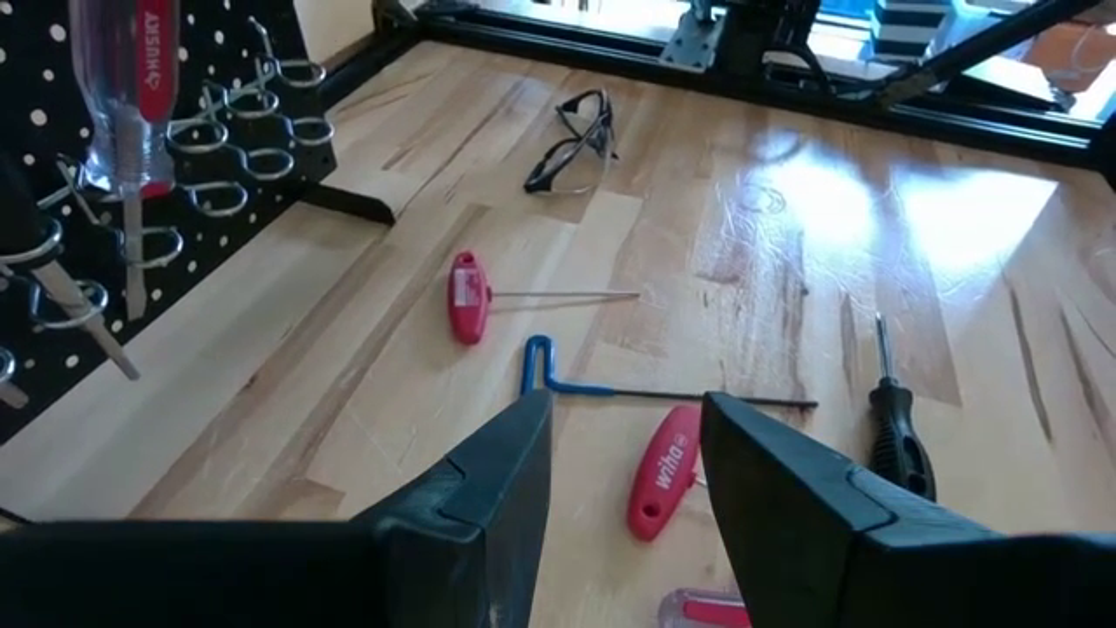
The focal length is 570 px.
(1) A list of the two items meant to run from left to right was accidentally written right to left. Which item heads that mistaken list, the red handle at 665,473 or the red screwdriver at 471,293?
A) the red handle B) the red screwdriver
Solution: A) the red handle
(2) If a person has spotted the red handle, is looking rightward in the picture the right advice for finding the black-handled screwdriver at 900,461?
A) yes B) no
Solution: A) yes
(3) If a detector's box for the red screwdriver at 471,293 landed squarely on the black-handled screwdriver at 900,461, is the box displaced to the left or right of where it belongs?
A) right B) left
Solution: A) right
